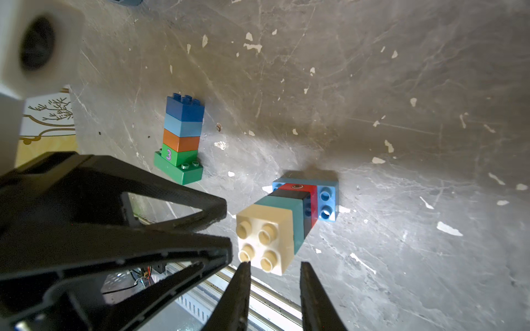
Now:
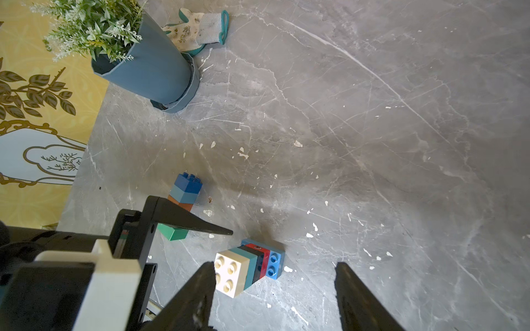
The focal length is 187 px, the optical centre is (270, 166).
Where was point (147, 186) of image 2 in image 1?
[143, 122]
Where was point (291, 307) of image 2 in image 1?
[350, 254]
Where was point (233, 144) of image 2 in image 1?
[234, 30]
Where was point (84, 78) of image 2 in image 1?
out of view
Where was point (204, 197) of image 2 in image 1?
[211, 125]
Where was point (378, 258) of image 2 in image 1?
[521, 187]
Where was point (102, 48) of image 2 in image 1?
out of view
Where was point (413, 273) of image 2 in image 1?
out of view
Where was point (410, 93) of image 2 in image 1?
out of view
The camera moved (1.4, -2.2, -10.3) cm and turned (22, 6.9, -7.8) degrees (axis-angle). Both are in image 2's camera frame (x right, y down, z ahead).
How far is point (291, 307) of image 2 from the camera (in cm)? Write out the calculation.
In image 1: (350, 254)
Lens distortion: small, but non-square pixels can throw off triangulation
Depth ≈ 25.2 cm
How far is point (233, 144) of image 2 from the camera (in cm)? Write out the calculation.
In image 1: (234, 30)
Lens distortion: small, but non-square pixels can throw off triangulation
Depth ≈ 34.4 cm
